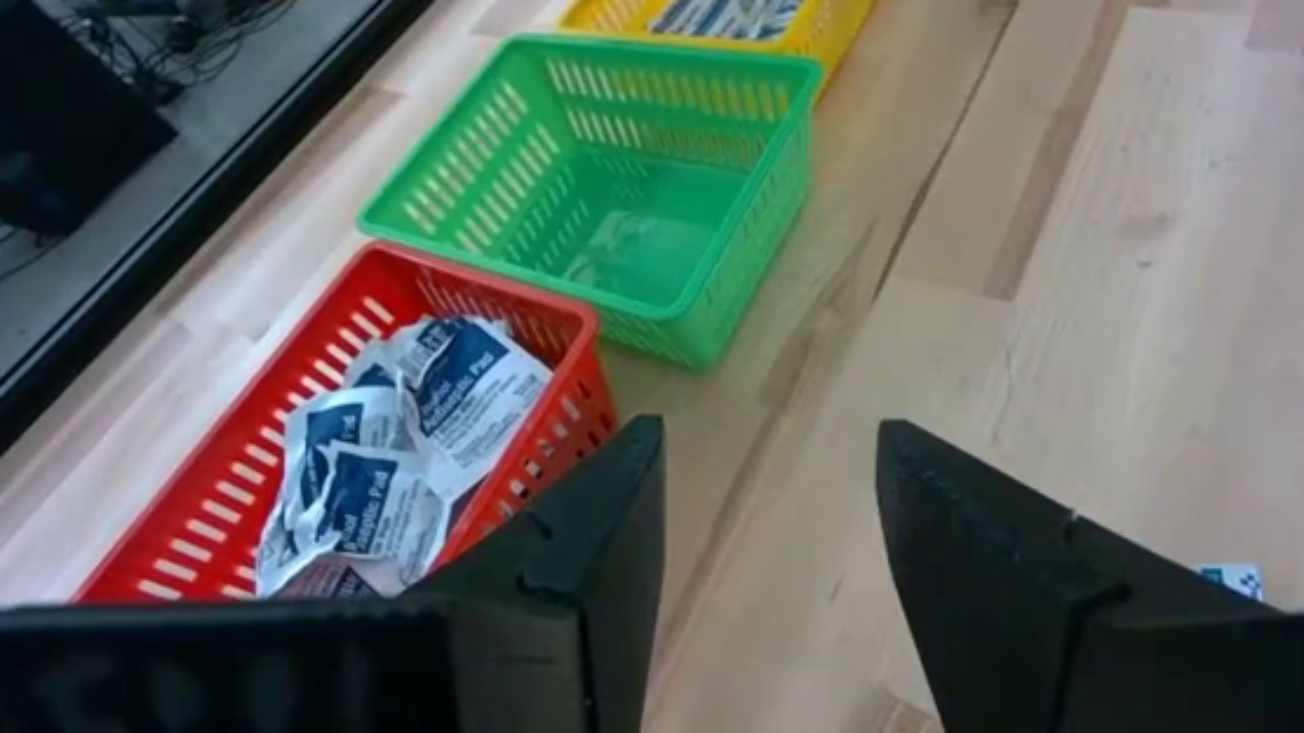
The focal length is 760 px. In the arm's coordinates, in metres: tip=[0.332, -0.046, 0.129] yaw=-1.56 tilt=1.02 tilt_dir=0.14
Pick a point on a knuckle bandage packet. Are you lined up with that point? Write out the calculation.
Knuckle bandage packet: at (400, 440)
Where the gripper would land, going straight down: (839, 663)
Error right in the image ≈ -0.123 m
Error up in the image ≈ 0.060 m
Image right, in the arm's axes = (cos(yaw), sin(yaw)) = (cos(-1.56), sin(-1.56)) = (0.011, -1.000)
Image up, in the arm's axes = (-sin(yaw), cos(yaw)) = (1.000, 0.011)
Move = error right * image right + error up * image up = -0.123 * (0.011, -1.000) + 0.060 * (1.000, 0.011) = (0.059, 0.124) m
Target = tip + move = (0.332, -0.046) + (0.059, 0.124) = (0.391, 0.078) m
Length of the move = sqrt(0.059^2 + 0.124^2) = 0.137 m
Lined up (within 0.02 m)? 0.137 >= 0.02, so no
